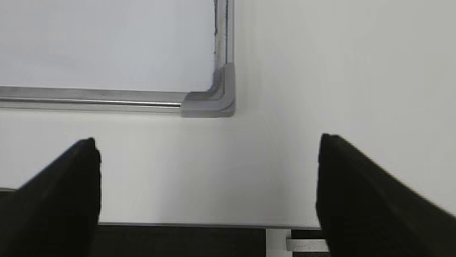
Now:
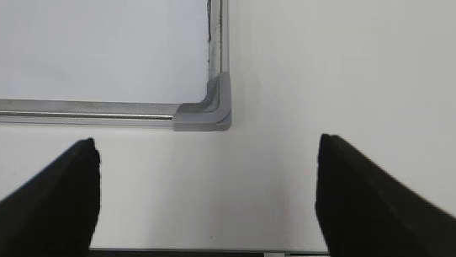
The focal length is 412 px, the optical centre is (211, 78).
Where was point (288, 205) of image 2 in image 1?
[286, 186]
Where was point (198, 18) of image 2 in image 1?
[206, 12]
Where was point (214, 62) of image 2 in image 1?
[219, 54]
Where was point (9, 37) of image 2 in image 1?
[29, 29]
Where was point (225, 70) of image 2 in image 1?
[230, 61]
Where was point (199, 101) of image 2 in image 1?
[206, 90]
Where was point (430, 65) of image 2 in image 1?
[424, 58]
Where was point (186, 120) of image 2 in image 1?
[193, 107]
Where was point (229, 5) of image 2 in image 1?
[234, 0]
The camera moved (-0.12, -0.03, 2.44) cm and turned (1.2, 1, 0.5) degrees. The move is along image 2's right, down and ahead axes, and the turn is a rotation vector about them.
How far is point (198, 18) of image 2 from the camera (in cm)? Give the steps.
Match in image 1: (206, 12)
Lens distortion: small
Without the rotation = (206, 12) rotated by (-1.2, -1, -0.5) degrees = (198, 21)
Parallax in y = 21 - 18 = 3 px, too small to triangulate
Depth by eye ~ 37.8 cm
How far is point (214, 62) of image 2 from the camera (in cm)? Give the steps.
Match in image 1: (219, 54)
Lens distortion: small
Without the rotation = (219, 54) rotated by (-1.2, -1, -0.5) degrees = (212, 63)
Parallax in x = 212 - 214 = -2 px, too small to triangulate
Depth by eye ~ 35.2 cm
